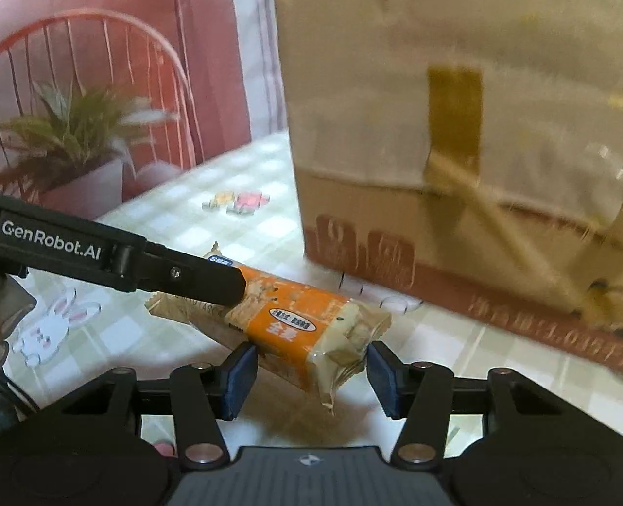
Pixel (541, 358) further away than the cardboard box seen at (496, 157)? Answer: yes
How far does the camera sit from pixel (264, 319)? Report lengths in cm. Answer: about 14.3 cm
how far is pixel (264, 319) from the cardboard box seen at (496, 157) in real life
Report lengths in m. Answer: about 0.134 m
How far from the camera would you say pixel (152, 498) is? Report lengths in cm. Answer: about 4.1 cm
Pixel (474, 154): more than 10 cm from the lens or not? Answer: yes
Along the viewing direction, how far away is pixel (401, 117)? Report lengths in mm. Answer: about 180 mm
